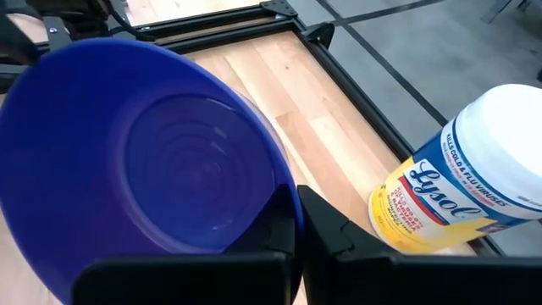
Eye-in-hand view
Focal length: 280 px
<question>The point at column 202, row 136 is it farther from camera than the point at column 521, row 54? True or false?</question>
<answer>False</answer>
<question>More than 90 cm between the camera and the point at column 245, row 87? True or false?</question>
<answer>False</answer>
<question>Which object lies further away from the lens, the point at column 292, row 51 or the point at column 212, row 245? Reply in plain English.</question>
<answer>Between the point at column 292, row 51 and the point at column 212, row 245, the object deeper in the scene is the point at column 292, row 51.</answer>
